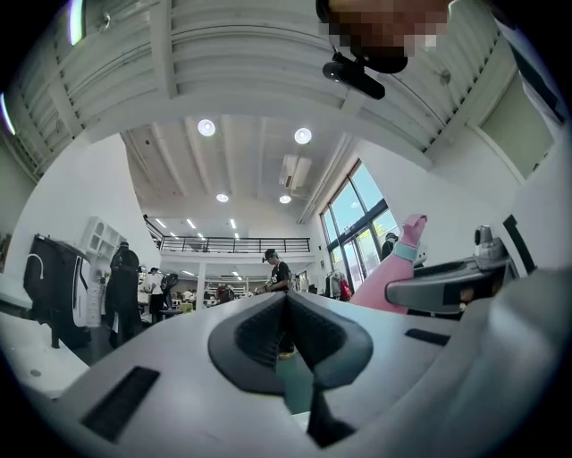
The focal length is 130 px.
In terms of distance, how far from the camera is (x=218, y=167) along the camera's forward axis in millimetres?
5789

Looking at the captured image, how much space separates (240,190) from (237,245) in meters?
2.926

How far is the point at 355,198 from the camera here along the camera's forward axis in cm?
423.1

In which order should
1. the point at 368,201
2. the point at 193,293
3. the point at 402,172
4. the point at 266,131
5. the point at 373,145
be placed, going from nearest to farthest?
1. the point at 402,172
2. the point at 373,145
3. the point at 368,201
4. the point at 266,131
5. the point at 193,293

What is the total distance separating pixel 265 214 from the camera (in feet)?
24.024

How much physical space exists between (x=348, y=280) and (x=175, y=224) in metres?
9.141

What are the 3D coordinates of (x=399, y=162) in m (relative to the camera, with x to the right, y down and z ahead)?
(2.511, -1.411, 2.225)

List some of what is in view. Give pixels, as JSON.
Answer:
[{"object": "bottle", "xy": [392, 268]}]

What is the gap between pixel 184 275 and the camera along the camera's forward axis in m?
6.409

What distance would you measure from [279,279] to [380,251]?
295.2 centimetres

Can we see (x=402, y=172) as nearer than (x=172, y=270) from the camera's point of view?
Yes

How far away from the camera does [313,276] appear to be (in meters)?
6.514

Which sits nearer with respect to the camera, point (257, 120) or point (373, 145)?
point (373, 145)

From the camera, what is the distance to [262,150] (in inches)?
196.49

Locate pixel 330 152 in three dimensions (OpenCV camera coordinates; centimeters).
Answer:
(177.3, -287.8, 464.9)

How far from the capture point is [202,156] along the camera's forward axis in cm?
515.1

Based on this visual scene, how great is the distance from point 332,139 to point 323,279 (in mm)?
5718

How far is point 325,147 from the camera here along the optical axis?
458.0cm
